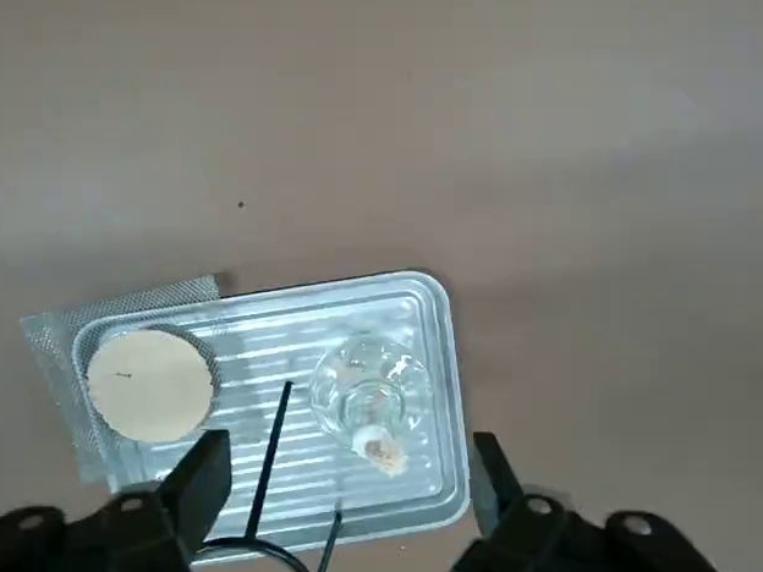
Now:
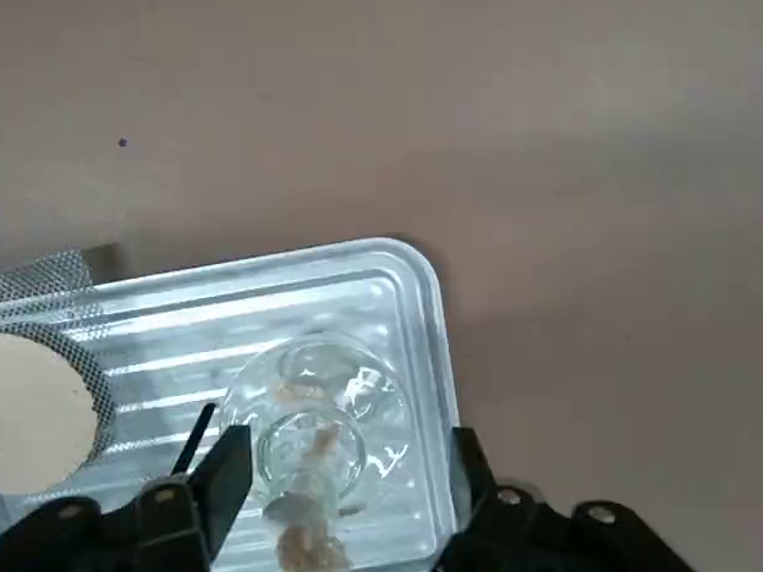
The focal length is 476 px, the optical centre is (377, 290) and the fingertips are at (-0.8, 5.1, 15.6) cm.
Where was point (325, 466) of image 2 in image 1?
[383, 412]
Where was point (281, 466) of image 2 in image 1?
[354, 414]
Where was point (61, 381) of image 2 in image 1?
[192, 364]
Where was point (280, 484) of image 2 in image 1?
[355, 425]
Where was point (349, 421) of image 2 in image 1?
[395, 388]
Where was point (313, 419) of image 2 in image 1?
[372, 387]
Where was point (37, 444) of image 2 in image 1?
[172, 407]
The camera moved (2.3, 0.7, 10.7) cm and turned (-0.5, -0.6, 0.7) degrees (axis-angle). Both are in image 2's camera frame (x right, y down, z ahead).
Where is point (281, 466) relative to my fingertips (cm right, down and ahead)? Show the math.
Same point in image 1: (354, 414)
Lens distortion: small
Without the rotation = (354, 414) rotated by (0.5, 0.6, -0.7) degrees = (361, 410)
Shift in x = 361 − 281 = 80 px
Pixels from centre = 361 − 377 = -16 px
Depth = (focal length × move right − pixels from centre × move ahead) ÷ shift = (476 × 2.3 − (-16) × 10.7) ÷ 80 = (1094.8 − (-171.2)) ÷ 80 = 1266 ÷ 80 = 15.8 cm
Right of the camera = (x − centre x) × depth ÷ focal length = (281 − 377) × 15.8 ÷ 476 = -3.2 cm
Down from the camera = (y − centre y) × depth ÷ focal length = (466 − 290) × 15.8 ÷ 476 = 5.8 cm
Offset = (right, down, depth) − fingertips = (-3.2, 5.8, 15.8) − (-0.8, 5.1, 15.6) = (-2.4, 0.7, 0.2) cm
If I closed now, would that point be between the fingertips? maybe
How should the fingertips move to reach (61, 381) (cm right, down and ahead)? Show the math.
Same point in image 1: (192, 364)
Lens distortion: small
Without the rotation = (192, 364) rotated by (0.5, 0.6, -0.7) degrees = (199, 362)
Shift in x = 199 − 61 = 138 px
Pixels from centre = 199 − 377 = -178 px
Depth = (focal length × move right − pixels from centre × move ahead) ÷ shift = (476 × 2.3 − (-178) × 10.7) ÷ 138 = (1094.8 − (-1904.6)) ÷ 138 = 2999.4 ÷ 138 = 21.7 cm
Right of the camera ≈ -14.6 cm
Down from the camera ≈ 4.2 cm
Offset = (right, down, depth) − fingertips = (-14.6, 4.2, 21.7) − (-0.8, 5.1, 15.6) = (-13.8, -0.9, 6.1) cm
If I closed now, would that point be between the fingertips? no
